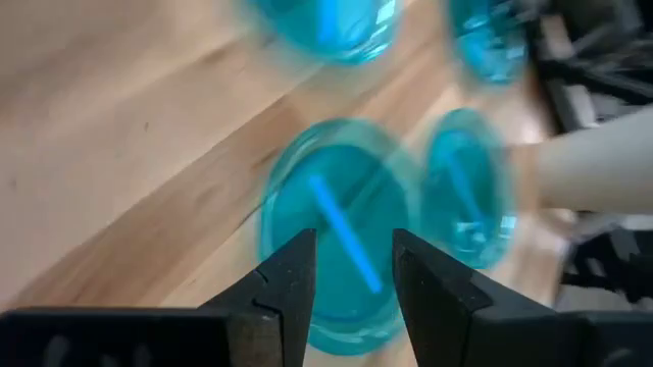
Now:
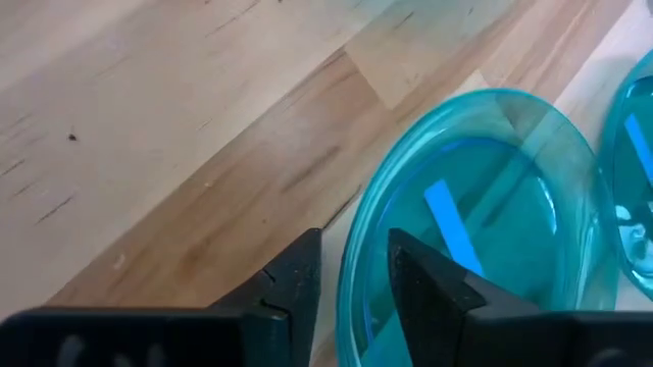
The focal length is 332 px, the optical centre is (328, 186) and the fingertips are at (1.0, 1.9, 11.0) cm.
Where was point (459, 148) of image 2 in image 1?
[337, 152]
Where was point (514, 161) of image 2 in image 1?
[382, 169]
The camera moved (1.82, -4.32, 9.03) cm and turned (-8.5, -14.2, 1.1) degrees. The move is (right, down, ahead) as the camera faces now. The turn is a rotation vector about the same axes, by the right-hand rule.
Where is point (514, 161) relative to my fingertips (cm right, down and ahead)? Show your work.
In image 1: (382, 169)
Lens distortion: small
Without the rotation = (382, 169) rotated by (8.5, 14.2, -1.1) degrees = (473, 113)
Shift in y = 113 - 161 = -48 px
Pixels from centre = 113 - 186 = -73 px
Depth = (focal length * move down - pixels from centre * move ahead) / shift = (332 * (-4.32) - (-73) * 9.03) / (-48) = (-1434.24 - (-659.19)) / (-48) = -775.05 / (-48) = 16.1 cm
Right of the camera = (x - centre x) * depth / focal length = (514 - 328) * 16.1 / 332 = 9.0 cm
Down from the camera = (y - centre y) * depth / focal length = (161 - 186) * 16.1 / 332 = -1.2 cm
Offset = (right, down, depth) - fingertips = (9.0, -1.2, 16.1) - (1.0, 1.9, 11.0) = (8.0, -3.1, 5.1) cm
Is that point where the fingertips would close? no
